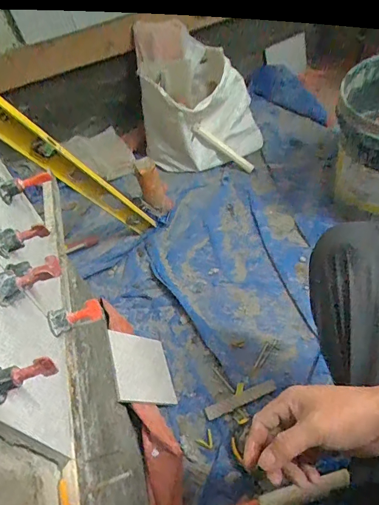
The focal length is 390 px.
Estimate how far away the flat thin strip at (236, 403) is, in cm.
78.8
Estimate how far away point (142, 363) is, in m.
0.80
